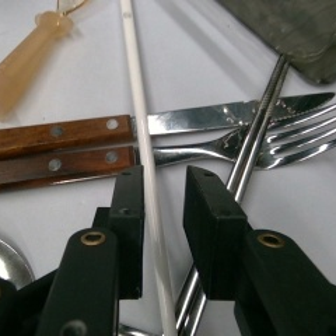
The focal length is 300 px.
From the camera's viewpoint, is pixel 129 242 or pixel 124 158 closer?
pixel 129 242

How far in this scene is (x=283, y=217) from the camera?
0.14 metres

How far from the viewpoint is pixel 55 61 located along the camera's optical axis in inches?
7.04

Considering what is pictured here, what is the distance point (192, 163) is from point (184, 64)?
0.207ft

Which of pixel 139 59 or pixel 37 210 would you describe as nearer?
pixel 37 210

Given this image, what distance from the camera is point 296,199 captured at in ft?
0.46

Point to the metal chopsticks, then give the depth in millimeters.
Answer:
[257, 119], 155 millimeters

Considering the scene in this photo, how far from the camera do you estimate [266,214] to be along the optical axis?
0.450ft

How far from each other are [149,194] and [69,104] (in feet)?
0.25

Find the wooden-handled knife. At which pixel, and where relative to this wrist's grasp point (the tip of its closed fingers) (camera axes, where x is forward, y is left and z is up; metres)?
(32, 139), offset (0.027, 0.061, 0.023)

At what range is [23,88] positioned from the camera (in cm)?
16.1

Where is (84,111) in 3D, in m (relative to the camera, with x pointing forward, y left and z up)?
(0.162, 0.046, 0.031)

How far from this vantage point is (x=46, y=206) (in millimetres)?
137

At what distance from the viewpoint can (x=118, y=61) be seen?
178mm

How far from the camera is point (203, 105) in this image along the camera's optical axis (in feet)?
0.54

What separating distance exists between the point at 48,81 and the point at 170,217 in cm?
11.1

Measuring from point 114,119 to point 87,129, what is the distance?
0.01 m

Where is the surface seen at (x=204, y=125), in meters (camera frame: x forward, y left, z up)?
(0.154, -0.018, 0.021)

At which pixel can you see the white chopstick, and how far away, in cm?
[139,132], 14.7 cm

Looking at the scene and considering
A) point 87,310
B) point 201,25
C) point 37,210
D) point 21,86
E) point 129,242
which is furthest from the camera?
point 201,25
